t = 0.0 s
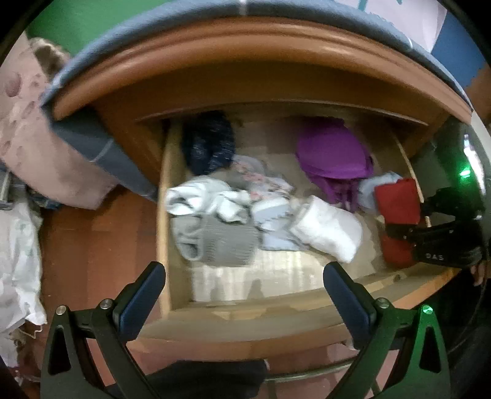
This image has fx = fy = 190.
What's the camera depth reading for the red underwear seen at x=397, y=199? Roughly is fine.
17 cm
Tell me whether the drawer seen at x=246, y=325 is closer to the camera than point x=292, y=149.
yes
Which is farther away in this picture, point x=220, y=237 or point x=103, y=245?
point x=103, y=245
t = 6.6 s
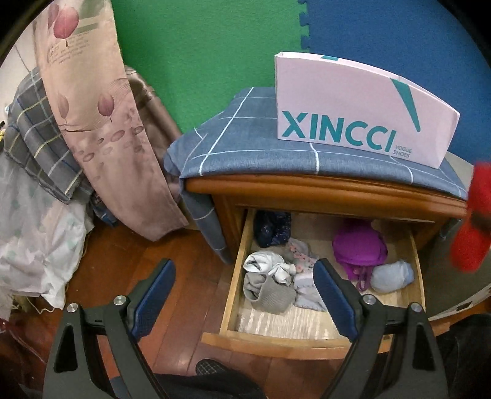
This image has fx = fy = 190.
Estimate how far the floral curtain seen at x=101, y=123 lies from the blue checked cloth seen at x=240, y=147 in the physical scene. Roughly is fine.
51 cm
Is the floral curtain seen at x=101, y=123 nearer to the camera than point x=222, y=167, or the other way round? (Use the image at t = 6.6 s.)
point x=222, y=167
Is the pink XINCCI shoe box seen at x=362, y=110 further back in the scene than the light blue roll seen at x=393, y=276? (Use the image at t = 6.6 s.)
no
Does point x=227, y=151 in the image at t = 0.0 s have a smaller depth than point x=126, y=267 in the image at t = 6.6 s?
yes
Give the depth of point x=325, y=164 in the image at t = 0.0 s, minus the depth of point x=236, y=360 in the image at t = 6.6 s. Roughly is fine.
-22 cm
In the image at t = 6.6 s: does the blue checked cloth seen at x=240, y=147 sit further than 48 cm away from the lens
no
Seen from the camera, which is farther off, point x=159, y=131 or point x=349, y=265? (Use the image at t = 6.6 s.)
point x=159, y=131
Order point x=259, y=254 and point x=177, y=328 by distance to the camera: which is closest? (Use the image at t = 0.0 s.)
point x=177, y=328
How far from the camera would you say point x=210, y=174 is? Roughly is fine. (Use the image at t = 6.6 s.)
21 cm
